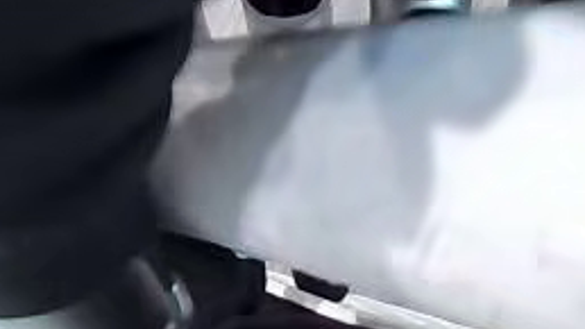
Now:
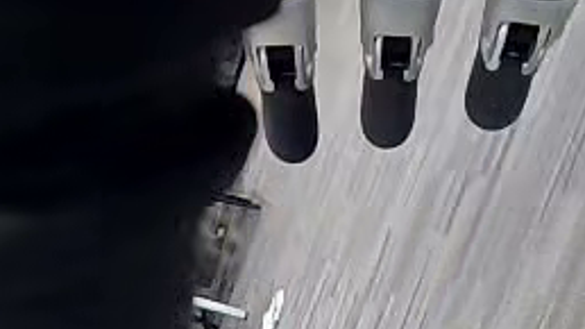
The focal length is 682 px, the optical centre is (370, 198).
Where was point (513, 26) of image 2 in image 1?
on the gripper
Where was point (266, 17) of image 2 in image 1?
on the gripper
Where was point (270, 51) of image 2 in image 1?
on the gripper
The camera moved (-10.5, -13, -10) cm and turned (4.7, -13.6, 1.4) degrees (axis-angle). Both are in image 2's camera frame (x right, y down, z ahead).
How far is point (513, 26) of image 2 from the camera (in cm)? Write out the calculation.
Same point in image 1: it moves with the camera, so can't triangulate
Depth ~ 14.7 cm
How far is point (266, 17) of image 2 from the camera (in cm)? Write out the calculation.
Same point in image 1: it moves with the camera, so can't triangulate
Depth ~ 6.9 cm
